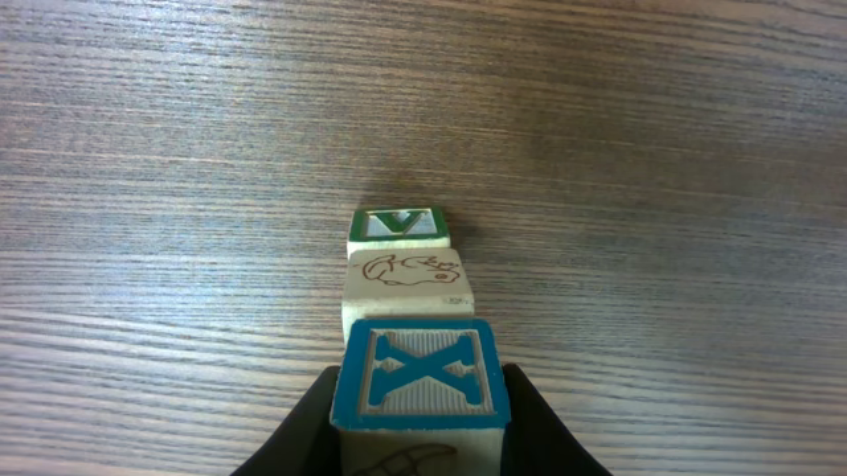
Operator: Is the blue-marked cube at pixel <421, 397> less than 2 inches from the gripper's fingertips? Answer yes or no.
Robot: yes
